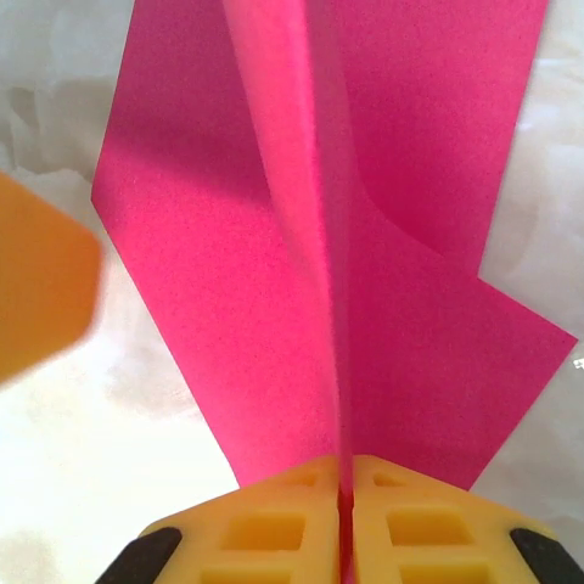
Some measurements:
[INFO] the folded pink paper located at x=237, y=280 forward offset from the jaw tips along the approach axis: 3.0 cm.
[INFO] pre-approach end effector alignment for the folded pink paper located at x=237, y=280: Left 2.5 cm, up 2.9 cm.
